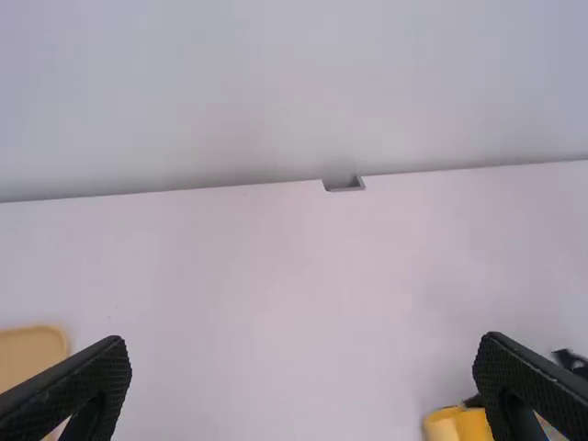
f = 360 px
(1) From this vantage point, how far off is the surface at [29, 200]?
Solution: Roughly 20.2 inches
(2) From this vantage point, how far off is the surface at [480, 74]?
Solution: Roughly 20.6 inches
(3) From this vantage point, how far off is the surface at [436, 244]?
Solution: Roughly 19.9 inches
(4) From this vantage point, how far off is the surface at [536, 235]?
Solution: Roughly 21.2 inches
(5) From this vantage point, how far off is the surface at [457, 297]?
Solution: Roughly 17.8 inches
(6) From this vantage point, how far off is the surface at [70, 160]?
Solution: Roughly 18.9 inches
